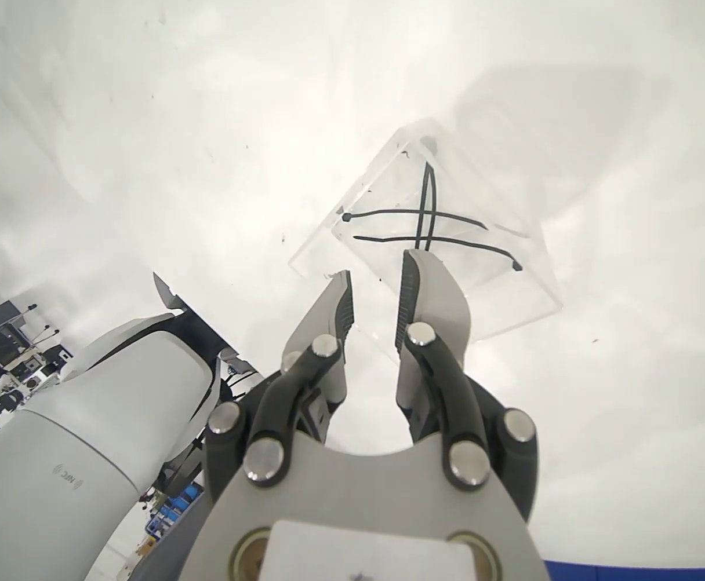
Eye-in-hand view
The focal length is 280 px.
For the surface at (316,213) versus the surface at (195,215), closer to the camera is the surface at (316,213).
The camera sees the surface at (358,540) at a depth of 2 inches.
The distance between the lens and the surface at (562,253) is 5 inches.
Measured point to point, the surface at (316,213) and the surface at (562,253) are 5 inches apart.
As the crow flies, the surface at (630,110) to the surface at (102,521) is 25 inches.
